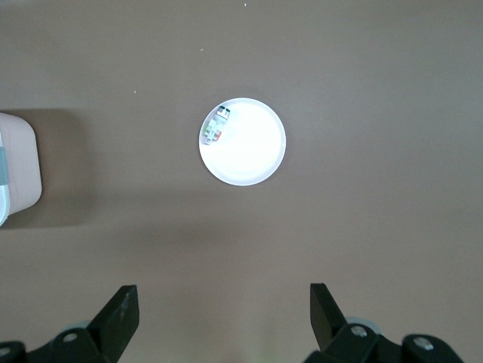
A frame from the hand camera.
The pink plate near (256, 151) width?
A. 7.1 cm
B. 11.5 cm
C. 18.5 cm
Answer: C. 18.5 cm
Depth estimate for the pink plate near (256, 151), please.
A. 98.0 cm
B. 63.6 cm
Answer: B. 63.6 cm
